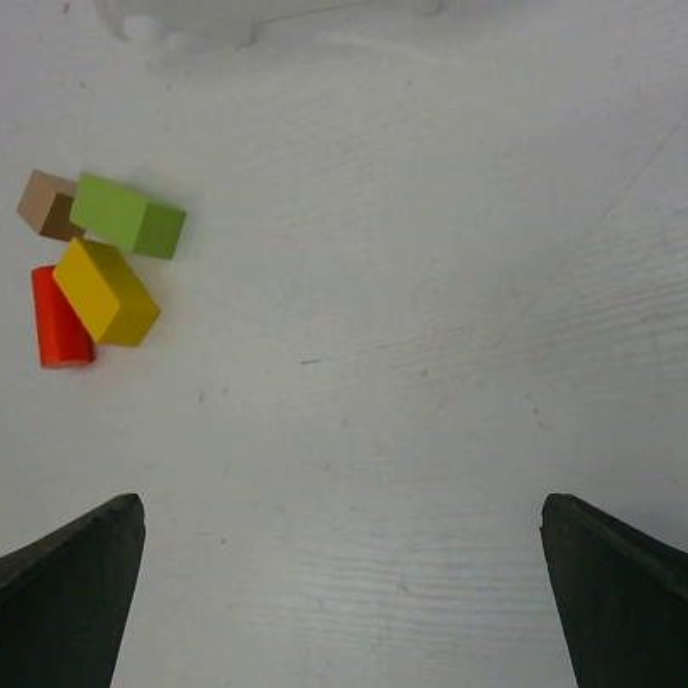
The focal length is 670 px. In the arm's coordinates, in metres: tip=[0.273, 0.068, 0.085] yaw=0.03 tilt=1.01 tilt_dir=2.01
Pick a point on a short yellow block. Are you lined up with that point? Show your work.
Short yellow block: at (115, 308)
Going straight down, the gripper lands at: (498, 471)
Offset right in the image ~ -0.167 m
Offset up in the image ~ 0.069 m
Image right, in the arm's axes = (cos(yaw), sin(yaw)) = (cos(0.03), sin(0.03)) = (1.000, 0.030)
Image up, in the arm's axes = (-sin(yaw), cos(yaw)) = (-0.030, 1.000)
Move = offset right * image right + offset up * image up = -0.167 * (1.000, 0.030) + 0.069 * (-0.030, 1.000) = (-0.169, 0.064) m
Target = tip + move = (0.273, 0.068) + (-0.169, 0.064) = (0.104, 0.132) m
Length of the move = sqrt((-0.169)**2 + 0.064**2) = 0.181 m
Lined up (within 0.02 m)? 0.181 >= 0.02, so no
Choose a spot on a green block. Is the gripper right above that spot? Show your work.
Green block: at (139, 223)
Going straight down, the gripper lands at: (498, 471)
Offset right in the image ~ -0.153 m
Offset up in the image ~ 0.105 m
Image right, in the arm's axes = (cos(yaw), sin(yaw)) = (cos(0.03), sin(0.03)) = (1.000, 0.030)
Image up, in the arm's axes = (-sin(yaw), cos(yaw)) = (-0.030, 1.000)
Move = offset right * image right + offset up * image up = -0.153 * (1.000, 0.030) + 0.105 * (-0.030, 1.000) = (-0.156, 0.100) m
Target = tip + move = (0.273, 0.068) + (-0.156, 0.100) = (0.117, 0.168) m
Length of the move = sqrt((-0.156)**2 + 0.100**2) = 0.185 m
Lined up (within 0.02 m)? 0.185 >= 0.02, so no
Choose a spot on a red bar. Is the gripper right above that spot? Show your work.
Red bar: at (66, 345)
Going straight down, the gripper lands at: (498, 471)
Offset right in the image ~ -0.213 m
Offset up in the image ~ 0.055 m
Image right, in the arm's axes = (cos(yaw), sin(yaw)) = (cos(0.03), sin(0.03)) = (1.000, 0.030)
Image up, in the arm's axes = (-sin(yaw), cos(yaw)) = (-0.030, 1.000)
Move = offset right * image right + offset up * image up = -0.213 * (1.000, 0.030) + 0.055 * (-0.030, 1.000) = (-0.215, 0.049) m
Target = tip + move = (0.273, 0.068) + (-0.215, 0.049) = (0.058, 0.117) m
Length of the move = sqrt((-0.215)**2 + 0.049**2) = 0.221 m
Lined up (within 0.02 m)? 0.221 >= 0.02, so no
